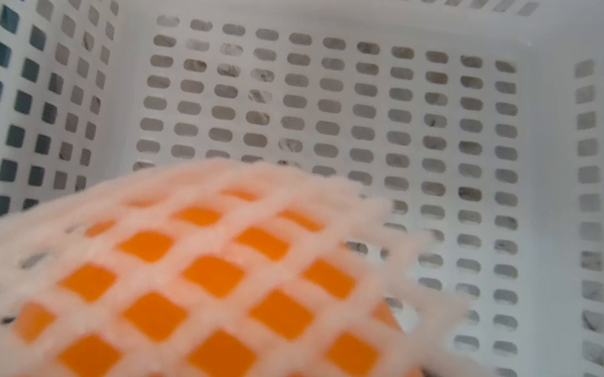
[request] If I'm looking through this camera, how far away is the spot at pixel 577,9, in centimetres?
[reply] 19.6 centimetres from the camera.
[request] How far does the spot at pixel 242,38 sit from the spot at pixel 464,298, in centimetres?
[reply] Close to 14.2 centimetres.
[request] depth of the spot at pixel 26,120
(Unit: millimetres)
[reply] About 118 millimetres from the camera.
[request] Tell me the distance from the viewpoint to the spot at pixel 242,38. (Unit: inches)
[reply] About 7.6 inches from the camera.
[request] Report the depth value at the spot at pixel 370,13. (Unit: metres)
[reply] It's roughly 0.198 metres from the lens.
